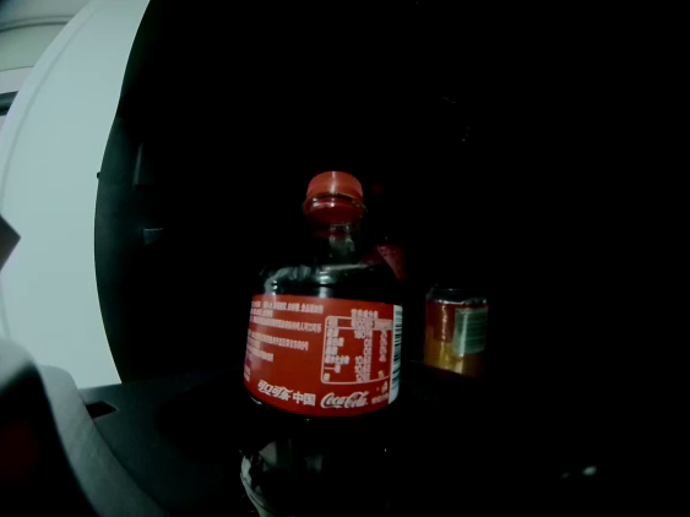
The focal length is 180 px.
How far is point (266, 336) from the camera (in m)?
0.068
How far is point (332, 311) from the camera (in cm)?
6.4
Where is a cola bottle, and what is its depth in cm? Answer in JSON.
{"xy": [324, 343], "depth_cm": 6.2}
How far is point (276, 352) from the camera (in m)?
0.065
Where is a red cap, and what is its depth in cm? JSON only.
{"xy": [331, 183], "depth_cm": 9.1}
